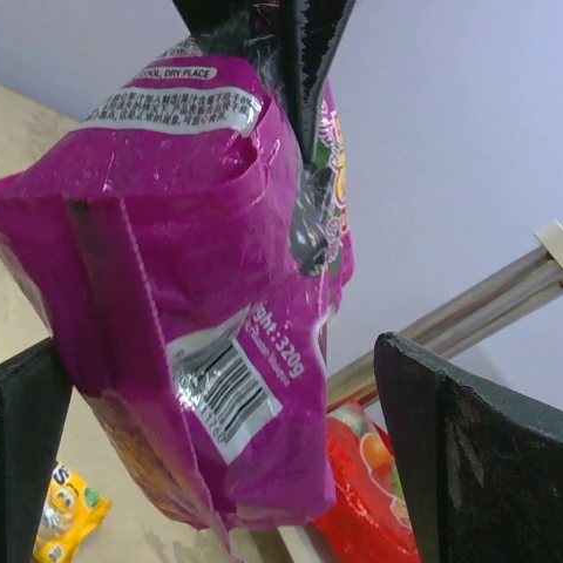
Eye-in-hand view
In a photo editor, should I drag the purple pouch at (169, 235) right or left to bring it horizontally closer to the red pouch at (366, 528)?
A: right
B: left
A
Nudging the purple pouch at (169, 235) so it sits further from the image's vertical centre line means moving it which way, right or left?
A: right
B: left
B
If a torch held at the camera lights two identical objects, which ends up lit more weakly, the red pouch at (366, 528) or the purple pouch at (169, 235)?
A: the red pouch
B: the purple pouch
A
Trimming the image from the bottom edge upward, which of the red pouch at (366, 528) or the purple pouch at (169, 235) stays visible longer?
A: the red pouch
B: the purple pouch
B
